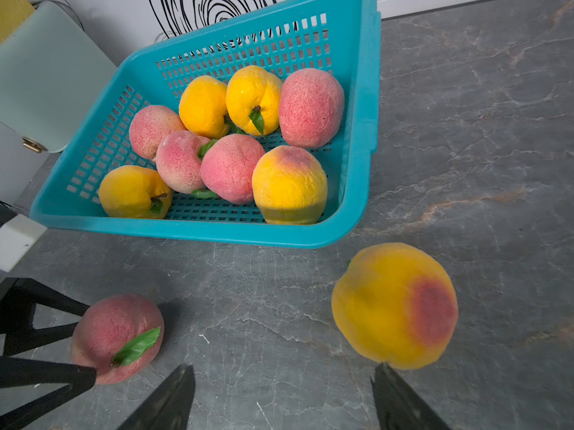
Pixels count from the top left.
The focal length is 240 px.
Tell me the distance from the camera to the surface at x=14, y=78. Round it.
around 16 inches

What's the depth to the surface at x=457, y=265? Round it.
around 8 inches

Let me know the depth of the surface at x=268, y=68. Round it.
around 12 inches

camera to the surface at x=277, y=120 longer than camera to the surface at x=412, y=275? (Y/N)
Y

The surface at x=210, y=156: less than 5.3 inches from camera? (Y/N)
N

How much distance lies between the surface at x=412, y=275 and the surface at x=157, y=261, point to point? Round it.
around 12 inches

Tell me the distance from the viewpoint to the surface at x=157, y=261. Round it.
around 12 inches

How far from the surface at x=268, y=68 is the surface at x=210, y=156? Round it.
around 6 inches

